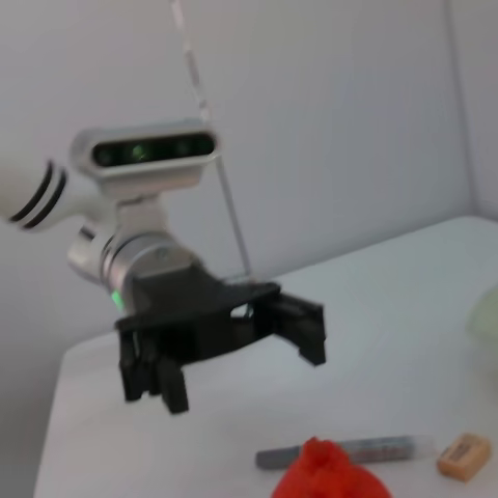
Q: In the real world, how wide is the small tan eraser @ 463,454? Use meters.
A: 0.023 m
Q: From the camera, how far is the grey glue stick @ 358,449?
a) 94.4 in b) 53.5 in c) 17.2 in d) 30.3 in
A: c) 17.2 in
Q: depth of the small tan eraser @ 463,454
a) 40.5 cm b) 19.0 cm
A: a) 40.5 cm
